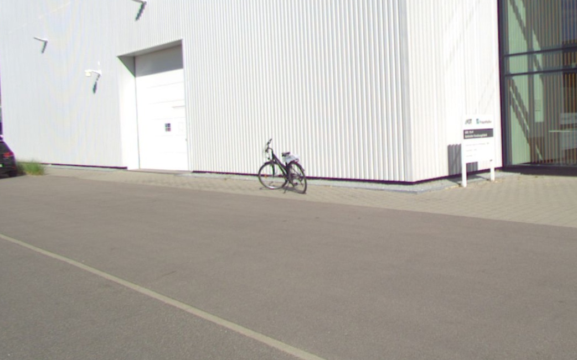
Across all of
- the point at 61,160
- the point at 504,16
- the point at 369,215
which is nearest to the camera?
the point at 369,215

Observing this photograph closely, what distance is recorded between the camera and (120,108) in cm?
2248

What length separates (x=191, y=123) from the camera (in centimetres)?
1829

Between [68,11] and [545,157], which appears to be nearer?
[545,157]

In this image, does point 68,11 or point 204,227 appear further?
point 68,11

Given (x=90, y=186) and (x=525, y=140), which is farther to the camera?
(x=90, y=186)

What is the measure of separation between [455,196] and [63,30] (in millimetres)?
21926

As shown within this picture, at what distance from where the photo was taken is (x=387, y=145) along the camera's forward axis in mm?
11958

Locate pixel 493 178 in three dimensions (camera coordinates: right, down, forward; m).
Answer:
(4.67, -0.01, 12.15)

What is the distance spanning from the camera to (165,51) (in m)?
20.7

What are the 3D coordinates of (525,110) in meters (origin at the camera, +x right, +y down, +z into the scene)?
(6.60, -1.87, 14.64)

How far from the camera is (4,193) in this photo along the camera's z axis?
689 inches

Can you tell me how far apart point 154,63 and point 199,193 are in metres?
9.55

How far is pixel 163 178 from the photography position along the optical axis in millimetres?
18380

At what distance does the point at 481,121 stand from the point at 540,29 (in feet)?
18.1

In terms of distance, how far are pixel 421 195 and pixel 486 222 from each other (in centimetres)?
315

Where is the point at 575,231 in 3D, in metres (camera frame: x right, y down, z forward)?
(3.57, 0.64, 6.56)

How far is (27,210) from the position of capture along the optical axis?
12.8 meters

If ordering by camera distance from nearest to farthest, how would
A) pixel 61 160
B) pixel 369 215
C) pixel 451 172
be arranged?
pixel 369 215, pixel 451 172, pixel 61 160

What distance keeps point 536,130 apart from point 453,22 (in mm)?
3416

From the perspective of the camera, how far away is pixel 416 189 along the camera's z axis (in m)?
11.2

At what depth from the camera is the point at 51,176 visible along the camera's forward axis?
22.5 m

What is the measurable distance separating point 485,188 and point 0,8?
32209mm
